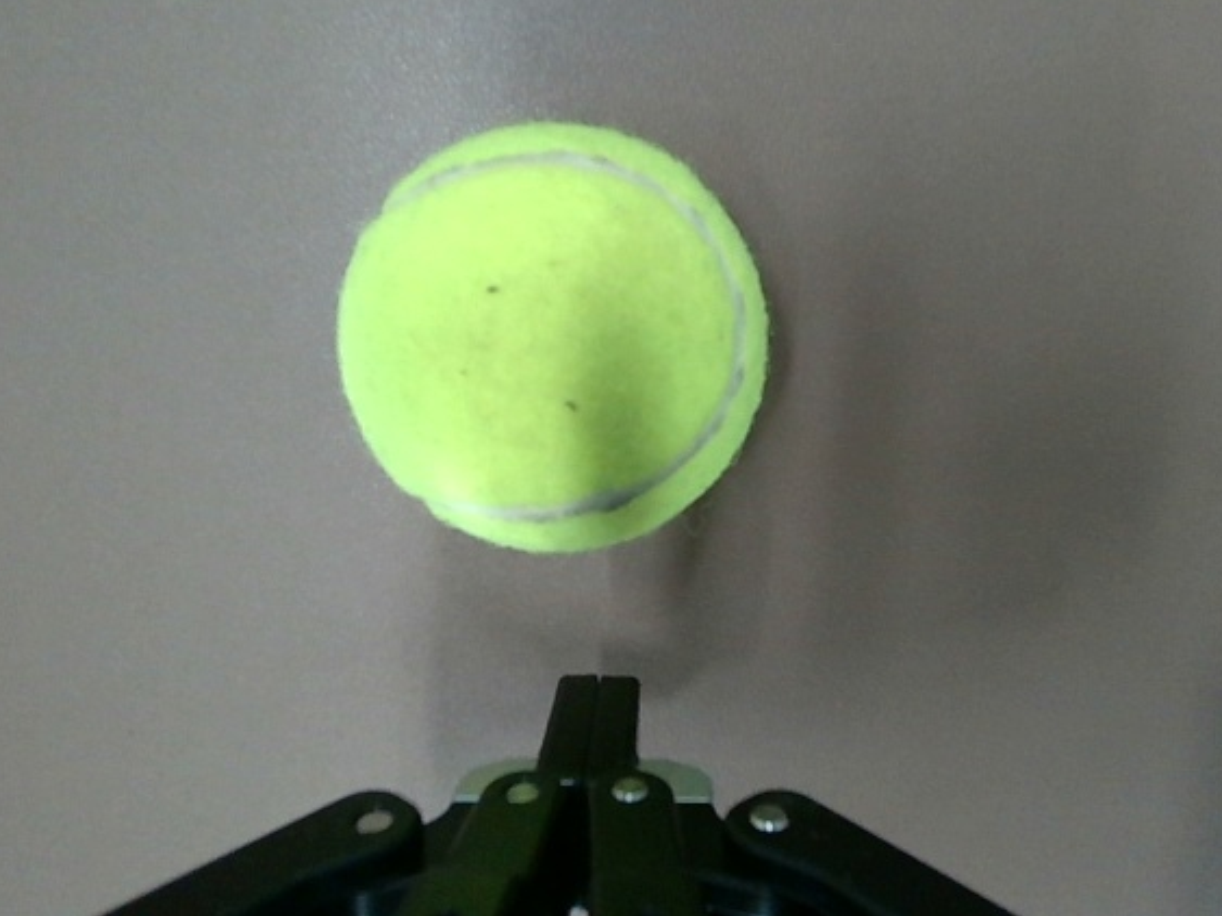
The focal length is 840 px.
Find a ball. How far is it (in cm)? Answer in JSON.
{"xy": [552, 339], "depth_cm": 11.0}
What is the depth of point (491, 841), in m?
0.104
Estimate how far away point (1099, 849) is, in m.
0.171
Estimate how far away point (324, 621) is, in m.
0.166
